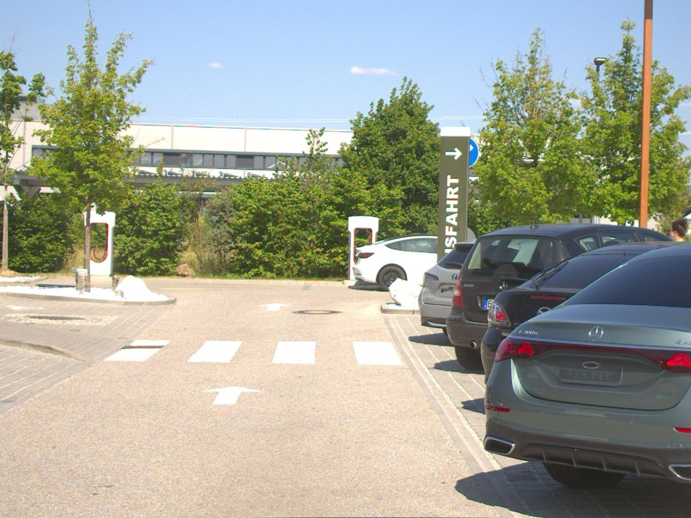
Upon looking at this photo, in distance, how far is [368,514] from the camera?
789 cm

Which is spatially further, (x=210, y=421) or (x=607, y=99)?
(x=607, y=99)

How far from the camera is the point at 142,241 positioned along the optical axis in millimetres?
41575

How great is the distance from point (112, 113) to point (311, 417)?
15.9m

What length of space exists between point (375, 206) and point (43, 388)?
27127mm

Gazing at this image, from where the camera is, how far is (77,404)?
1287 cm

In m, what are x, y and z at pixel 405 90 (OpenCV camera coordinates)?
(1.84, -5.10, 45.09)

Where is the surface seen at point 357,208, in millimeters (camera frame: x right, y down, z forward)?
(338, -1421, 41824)

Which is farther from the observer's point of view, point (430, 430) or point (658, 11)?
point (658, 11)

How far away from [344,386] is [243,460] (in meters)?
4.50

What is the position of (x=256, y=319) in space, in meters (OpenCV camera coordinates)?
(-1.39, 0.93, 23.16)

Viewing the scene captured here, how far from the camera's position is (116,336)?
2049 cm

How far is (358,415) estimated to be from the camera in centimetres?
1218

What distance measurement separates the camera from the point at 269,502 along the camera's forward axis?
8.39 meters

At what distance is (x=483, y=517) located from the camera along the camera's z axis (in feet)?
25.7

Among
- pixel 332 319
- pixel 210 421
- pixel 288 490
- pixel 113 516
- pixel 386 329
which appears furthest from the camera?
pixel 332 319

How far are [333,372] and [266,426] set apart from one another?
4344mm

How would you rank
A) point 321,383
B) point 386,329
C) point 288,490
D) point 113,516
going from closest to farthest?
1. point 113,516
2. point 288,490
3. point 321,383
4. point 386,329

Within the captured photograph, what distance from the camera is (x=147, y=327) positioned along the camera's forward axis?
2184cm

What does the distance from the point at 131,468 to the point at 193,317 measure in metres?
13.9

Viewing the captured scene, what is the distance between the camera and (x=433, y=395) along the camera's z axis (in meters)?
13.6

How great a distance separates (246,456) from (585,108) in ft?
58.6

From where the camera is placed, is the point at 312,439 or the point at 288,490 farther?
the point at 312,439
